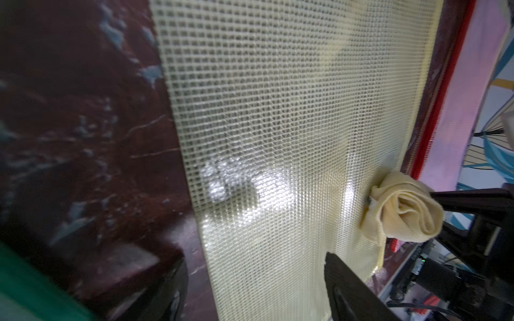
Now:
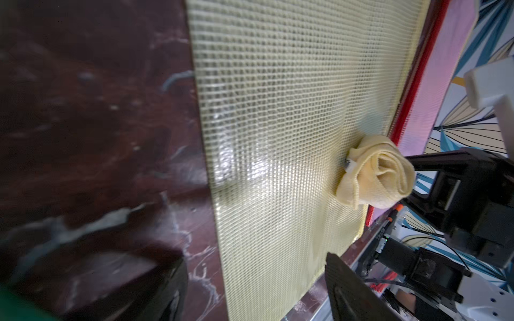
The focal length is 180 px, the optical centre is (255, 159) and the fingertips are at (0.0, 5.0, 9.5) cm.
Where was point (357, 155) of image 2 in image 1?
[378, 194]
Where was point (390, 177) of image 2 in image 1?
[413, 217]
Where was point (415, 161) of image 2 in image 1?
[448, 201]
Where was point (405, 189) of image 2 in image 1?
[431, 229]
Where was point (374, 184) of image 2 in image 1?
[398, 222]
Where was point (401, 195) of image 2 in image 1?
[427, 236]
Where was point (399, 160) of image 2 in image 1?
[421, 200]
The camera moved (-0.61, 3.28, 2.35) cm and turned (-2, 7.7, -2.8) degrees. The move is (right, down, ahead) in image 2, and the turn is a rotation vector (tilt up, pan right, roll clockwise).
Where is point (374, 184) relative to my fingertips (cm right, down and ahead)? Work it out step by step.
In image 1: (398, 222)
Lens distortion: small, but non-square pixels can throw off triangulation
Estimated depth ~ 16.6 cm
Right of the camera = (x - centre x) * depth / focal length = (374 - 255) * 16.6 / 180 = 11.0 cm
Down from the camera = (y - centre y) * depth / focal length = (184 - 159) * 16.6 / 180 = 2.3 cm
From the fingertips = (right, down, depth) - fingertips = (11.0, 2.3, 16.6) - (0.0, 5.0, 9.5) = (11.0, -2.7, 7.1) cm
If I closed now, would that point be between the fingertips? no
